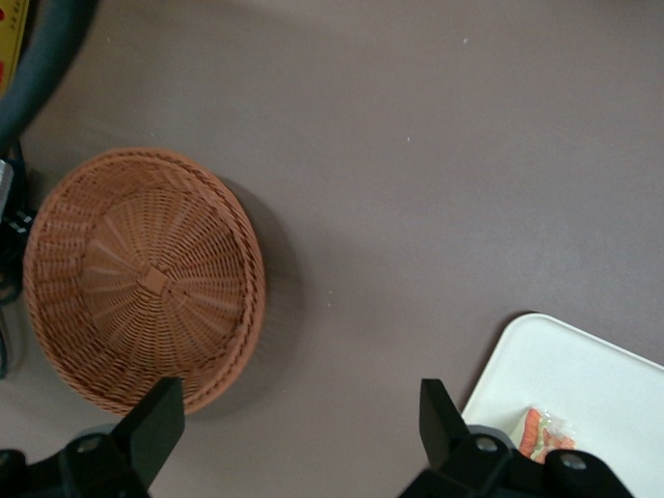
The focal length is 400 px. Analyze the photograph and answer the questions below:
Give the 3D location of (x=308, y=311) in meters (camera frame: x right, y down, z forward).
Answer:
(-0.029, 0.064, 0.450)

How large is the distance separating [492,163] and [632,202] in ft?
0.444

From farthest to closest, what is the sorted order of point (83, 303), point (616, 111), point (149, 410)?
1. point (83, 303)
2. point (616, 111)
3. point (149, 410)

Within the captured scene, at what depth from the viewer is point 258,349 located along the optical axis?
46.3 centimetres

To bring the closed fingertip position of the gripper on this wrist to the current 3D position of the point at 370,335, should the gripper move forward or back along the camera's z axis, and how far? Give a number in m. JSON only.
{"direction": "forward", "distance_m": 0.275}

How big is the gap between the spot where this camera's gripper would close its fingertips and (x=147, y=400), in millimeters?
60

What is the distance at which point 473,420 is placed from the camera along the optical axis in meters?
0.418

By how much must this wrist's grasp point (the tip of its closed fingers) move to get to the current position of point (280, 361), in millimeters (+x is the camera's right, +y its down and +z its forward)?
(-50, 70, 295)

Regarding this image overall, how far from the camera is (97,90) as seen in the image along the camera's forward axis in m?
0.490

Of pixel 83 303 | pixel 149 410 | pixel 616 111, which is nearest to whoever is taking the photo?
pixel 149 410

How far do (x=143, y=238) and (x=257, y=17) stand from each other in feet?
0.928

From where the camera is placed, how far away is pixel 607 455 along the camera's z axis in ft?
1.301

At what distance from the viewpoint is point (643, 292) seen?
386 millimetres

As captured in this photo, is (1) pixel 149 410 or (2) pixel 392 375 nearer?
(1) pixel 149 410

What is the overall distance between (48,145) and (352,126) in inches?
15.31

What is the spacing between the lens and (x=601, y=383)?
0.394 meters

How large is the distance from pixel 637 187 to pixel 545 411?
0.237m

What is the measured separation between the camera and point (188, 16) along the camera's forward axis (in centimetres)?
46.3

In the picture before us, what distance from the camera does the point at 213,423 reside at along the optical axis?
478 millimetres

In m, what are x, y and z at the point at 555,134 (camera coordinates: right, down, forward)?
(0.218, -0.119, 0.395)

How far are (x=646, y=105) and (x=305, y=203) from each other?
34.5 centimetres

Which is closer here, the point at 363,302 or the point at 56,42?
the point at 363,302

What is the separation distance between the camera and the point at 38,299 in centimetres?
45.8

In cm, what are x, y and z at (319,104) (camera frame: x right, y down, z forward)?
(-1.7, -16.4, 43.8)

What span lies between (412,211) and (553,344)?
0.195 metres

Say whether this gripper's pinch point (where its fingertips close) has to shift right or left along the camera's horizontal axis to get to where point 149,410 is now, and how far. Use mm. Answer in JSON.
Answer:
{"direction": "left", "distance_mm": 44}

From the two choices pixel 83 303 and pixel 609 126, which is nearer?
pixel 609 126
